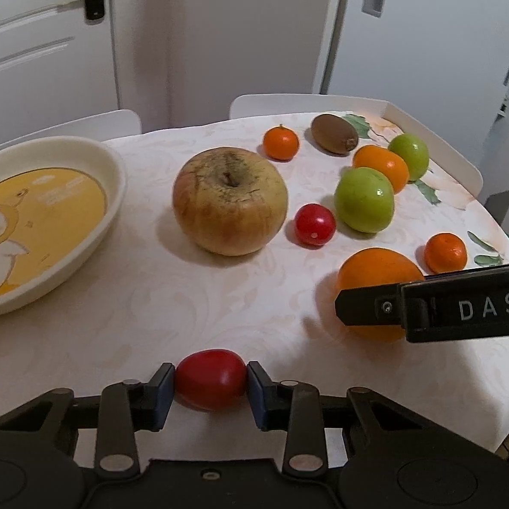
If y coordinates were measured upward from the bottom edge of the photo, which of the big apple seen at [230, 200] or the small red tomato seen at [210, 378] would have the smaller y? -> the small red tomato
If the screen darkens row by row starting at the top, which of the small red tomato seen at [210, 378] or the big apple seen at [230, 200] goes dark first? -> the big apple
